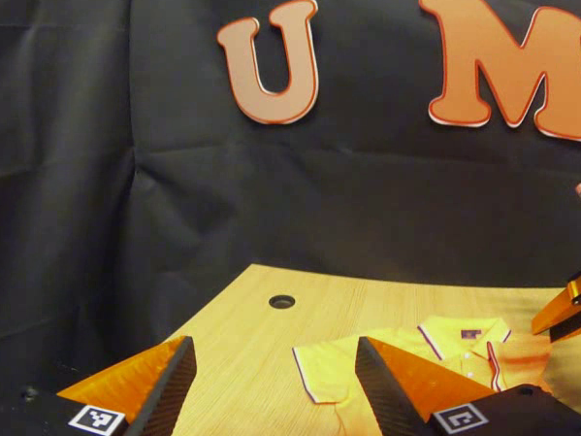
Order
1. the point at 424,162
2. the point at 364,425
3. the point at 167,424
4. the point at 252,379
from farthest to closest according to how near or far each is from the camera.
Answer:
the point at 424,162 > the point at 252,379 > the point at 364,425 > the point at 167,424

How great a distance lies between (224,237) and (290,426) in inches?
23.13

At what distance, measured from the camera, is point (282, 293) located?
678mm

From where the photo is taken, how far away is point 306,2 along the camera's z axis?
50.2cm

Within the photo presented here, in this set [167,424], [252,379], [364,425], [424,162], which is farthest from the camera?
[424,162]

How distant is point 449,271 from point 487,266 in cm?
9.4

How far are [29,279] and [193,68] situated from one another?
2.285ft

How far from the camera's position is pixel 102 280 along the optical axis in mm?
709

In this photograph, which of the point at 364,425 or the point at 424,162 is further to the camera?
the point at 424,162

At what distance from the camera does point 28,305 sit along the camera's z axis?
48.6 centimetres

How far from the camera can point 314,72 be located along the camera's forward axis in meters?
0.57

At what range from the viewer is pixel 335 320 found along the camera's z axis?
57.1 cm

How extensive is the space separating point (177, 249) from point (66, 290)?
0.34 meters

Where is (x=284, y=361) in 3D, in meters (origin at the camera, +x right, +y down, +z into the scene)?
(-0.007, 0.267, 0.459)

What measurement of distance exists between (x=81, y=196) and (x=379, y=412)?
30.59 inches

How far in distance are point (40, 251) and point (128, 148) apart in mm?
403

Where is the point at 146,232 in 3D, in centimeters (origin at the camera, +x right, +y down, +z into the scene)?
(-40.3, 4.9, 80.8)

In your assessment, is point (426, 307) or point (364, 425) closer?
point (364, 425)

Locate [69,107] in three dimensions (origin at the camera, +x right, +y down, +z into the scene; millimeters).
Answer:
(-531, -301, 564)

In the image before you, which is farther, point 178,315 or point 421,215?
point 178,315

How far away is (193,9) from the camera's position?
0.60 metres

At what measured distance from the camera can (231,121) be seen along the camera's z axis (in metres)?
0.70

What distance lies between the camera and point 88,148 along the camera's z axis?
25.11 inches
